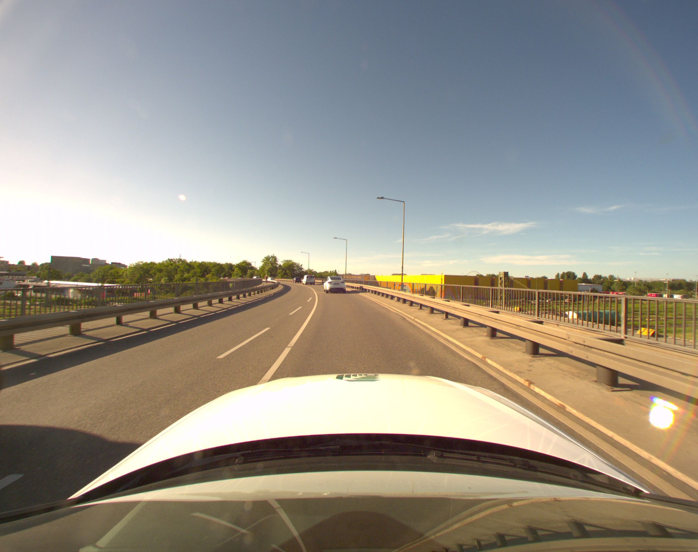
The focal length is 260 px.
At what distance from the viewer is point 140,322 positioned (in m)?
8.47

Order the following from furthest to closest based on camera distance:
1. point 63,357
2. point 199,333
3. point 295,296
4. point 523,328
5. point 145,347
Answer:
point 295,296, point 199,333, point 145,347, point 523,328, point 63,357

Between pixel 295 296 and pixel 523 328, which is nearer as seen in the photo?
pixel 523 328

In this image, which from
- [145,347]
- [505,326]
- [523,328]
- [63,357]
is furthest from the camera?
[145,347]

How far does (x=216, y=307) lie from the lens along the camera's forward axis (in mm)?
12903

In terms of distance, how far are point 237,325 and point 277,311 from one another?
3.44m

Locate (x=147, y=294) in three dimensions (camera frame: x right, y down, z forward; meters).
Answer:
(-10.11, 0.95, 12.81)

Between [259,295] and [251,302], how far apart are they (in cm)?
543

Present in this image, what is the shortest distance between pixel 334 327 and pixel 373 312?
3.64 metres

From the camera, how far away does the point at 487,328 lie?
6.01 meters

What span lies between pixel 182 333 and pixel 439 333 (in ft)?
23.1

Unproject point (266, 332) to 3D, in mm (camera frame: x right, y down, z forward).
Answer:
(-2374, 1559, 7117)

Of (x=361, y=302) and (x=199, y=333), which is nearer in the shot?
(x=199, y=333)

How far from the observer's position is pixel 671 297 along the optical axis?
4.82m

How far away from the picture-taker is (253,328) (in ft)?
26.1

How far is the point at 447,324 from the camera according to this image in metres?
7.47

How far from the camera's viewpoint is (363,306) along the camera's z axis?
1344 cm

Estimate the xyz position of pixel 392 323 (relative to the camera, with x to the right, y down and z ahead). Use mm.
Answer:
(1236, 1541, 8332)

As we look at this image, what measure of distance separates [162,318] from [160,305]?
0.47 metres

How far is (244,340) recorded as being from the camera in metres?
6.33

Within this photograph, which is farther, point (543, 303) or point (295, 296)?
point (295, 296)

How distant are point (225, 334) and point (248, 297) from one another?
12.4m

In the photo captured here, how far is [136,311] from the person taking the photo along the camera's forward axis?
326 inches
